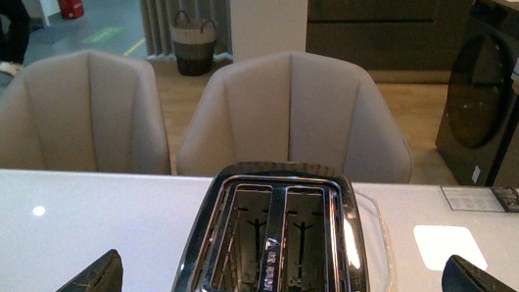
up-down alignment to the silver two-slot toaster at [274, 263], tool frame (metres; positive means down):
0.151
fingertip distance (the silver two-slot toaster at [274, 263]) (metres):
0.226
